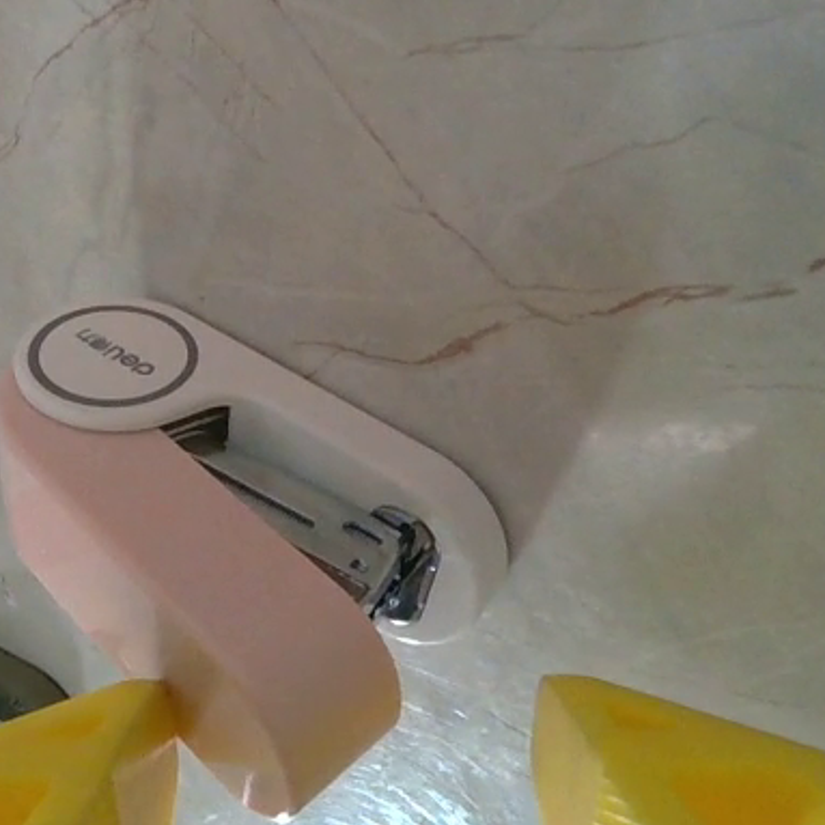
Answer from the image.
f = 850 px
* **the pink stapler at x=227, y=524 physical width (millimetres):** 41
* **the pink stapler at x=227, y=524 range from camera (millimetres):** 91
